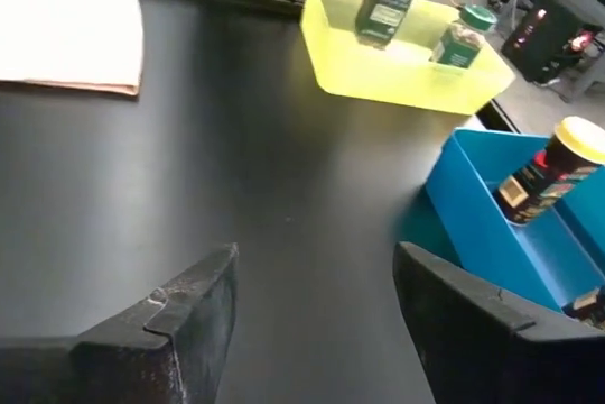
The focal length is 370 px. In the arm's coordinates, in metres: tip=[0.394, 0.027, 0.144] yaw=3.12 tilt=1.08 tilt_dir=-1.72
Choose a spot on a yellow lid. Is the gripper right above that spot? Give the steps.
Yellow lid: at (582, 135)
Going straight down, the gripper lands at: (249, 390)
Error right in the picture ≈ 0.261 m
Error up in the picture ≈ 0.192 m
Picture right, in the arm's axes = (cos(yaw), sin(yaw)) = (cos(3.12), sin(3.12)) = (-1.000, 0.022)
Picture up, in the arm's axes = (-sin(yaw), cos(yaw)) = (-0.022, -1.000)
Move = error right × picture right + error up × picture up = 0.261 × (-1.000, 0.022) + 0.192 × (-0.022, -1.000) = (-0.265, -0.186) m
New position = tip + move = (0.394, 0.027) + (-0.265, -0.186) = (0.129, -0.159) m
Distance to move = √((-0.265)² + (-0.186)²) = 0.324 m
Lined up (within 0.02 m)? 0.324 ≥ 0.02, so no
